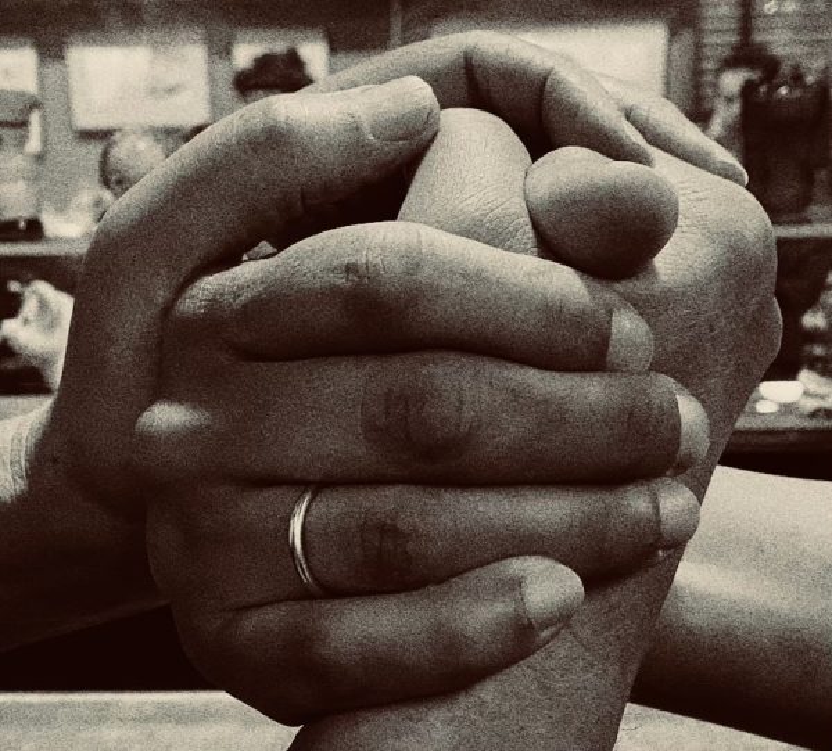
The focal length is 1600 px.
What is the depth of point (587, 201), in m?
0.298
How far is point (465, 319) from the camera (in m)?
0.286
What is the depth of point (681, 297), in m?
0.314
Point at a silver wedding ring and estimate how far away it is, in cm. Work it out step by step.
Location: (300, 542)
Edge pixels: (304, 488), (312, 596)
Size in the image = √((312 - 304)² + (596 - 488)²) = 108 px
Actual size ≈ 2.0 cm
Distance = focal length × actual size / size in the image = 1600 × 2.0 / 108 = 29.6 cm
